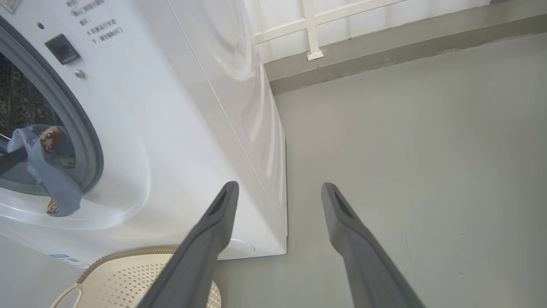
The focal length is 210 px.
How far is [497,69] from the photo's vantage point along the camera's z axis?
0.639 m

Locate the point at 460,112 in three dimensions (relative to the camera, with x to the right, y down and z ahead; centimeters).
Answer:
(51.0, -11.6, 55.4)

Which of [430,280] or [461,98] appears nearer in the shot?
[430,280]

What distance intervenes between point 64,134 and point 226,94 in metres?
0.221

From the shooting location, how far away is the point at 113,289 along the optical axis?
0.428 metres

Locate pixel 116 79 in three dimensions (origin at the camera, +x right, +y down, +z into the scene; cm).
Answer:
(-13.5, -6.4, 17.3)

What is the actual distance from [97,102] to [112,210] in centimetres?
21.8

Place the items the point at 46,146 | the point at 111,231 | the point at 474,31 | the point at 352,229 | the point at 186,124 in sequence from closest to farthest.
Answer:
the point at 352,229
the point at 186,124
the point at 46,146
the point at 111,231
the point at 474,31

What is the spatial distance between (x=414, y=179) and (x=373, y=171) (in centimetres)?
8.5

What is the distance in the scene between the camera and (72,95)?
205 millimetres

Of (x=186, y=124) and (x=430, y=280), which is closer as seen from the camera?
(x=186, y=124)

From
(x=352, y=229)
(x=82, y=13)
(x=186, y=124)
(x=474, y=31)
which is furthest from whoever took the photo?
(x=474, y=31)

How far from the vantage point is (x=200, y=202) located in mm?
292

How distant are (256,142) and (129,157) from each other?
184 mm

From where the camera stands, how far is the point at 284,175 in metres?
0.551

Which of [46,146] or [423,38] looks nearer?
[46,146]

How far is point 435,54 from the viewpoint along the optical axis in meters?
0.811

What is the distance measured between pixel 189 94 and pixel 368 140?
0.527m

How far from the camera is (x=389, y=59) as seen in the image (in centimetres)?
84.2

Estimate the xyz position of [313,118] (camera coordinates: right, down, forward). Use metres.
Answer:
(0.144, -0.128, 0.748)

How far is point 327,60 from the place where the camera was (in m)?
0.877

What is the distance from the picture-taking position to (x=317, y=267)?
0.387 m

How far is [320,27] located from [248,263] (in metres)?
0.968
